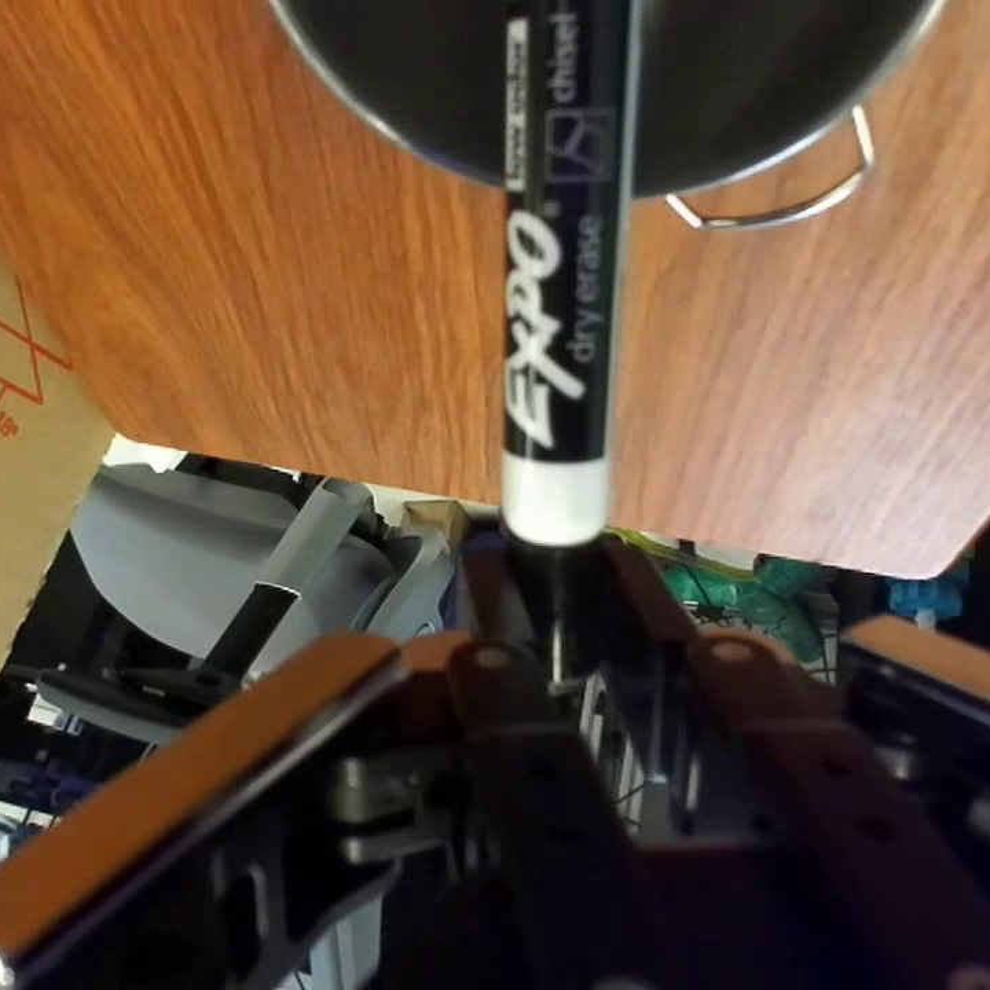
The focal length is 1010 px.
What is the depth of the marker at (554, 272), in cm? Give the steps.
Physical span ≈ 1.5 cm
Opposite edges: (507, 272), (619, 273)
Span in pixels = √((619 − 507)² + (273 − 272)²) = 112 px
Depth = focal length × physical span / span in pixels = 1010 × 1.5 / 112 = 13.5 cm
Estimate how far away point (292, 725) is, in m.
0.11
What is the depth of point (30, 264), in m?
0.35
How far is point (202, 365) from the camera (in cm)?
38.1
